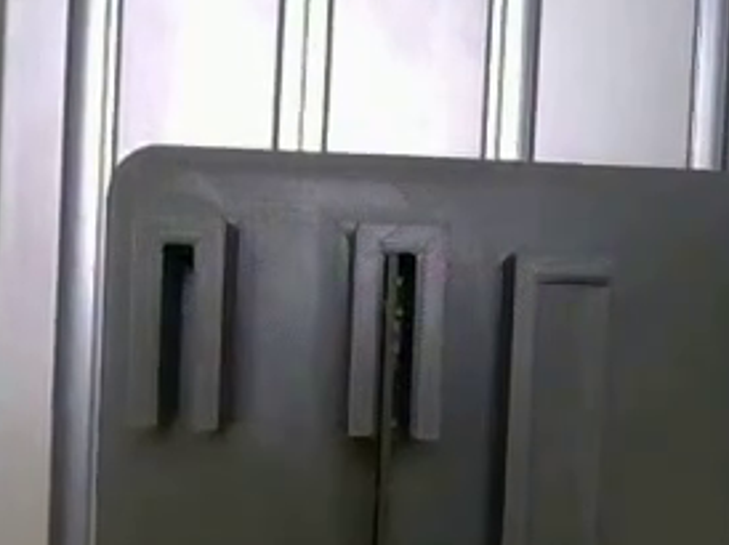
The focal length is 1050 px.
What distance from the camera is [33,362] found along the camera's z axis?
0.195 metres

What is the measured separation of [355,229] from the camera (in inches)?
7.64

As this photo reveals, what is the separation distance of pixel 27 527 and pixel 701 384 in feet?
0.424

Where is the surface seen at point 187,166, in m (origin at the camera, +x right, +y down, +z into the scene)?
(-0.033, -0.019, 0.194)

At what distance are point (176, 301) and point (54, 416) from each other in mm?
42

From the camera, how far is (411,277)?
17.6 centimetres

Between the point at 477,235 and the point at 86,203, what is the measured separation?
7.4 cm

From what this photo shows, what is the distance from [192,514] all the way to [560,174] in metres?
0.092

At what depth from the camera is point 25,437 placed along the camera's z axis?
0.194 meters

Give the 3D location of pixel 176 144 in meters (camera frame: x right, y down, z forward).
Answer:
(-0.035, -0.024, 0.199)

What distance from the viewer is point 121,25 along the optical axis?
0.661ft

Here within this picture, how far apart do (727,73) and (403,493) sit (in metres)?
0.103

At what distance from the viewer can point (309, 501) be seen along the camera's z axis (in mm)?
190

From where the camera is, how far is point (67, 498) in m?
0.195

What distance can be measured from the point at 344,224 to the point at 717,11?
8.5 cm

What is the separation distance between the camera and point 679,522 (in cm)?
19.3

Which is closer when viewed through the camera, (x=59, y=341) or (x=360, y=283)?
(x=360, y=283)

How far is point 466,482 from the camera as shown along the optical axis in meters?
0.192

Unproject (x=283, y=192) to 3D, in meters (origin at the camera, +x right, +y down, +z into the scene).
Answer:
(-0.015, -0.014, 0.194)

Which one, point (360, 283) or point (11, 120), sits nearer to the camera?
point (360, 283)

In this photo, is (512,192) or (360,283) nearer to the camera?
(360,283)
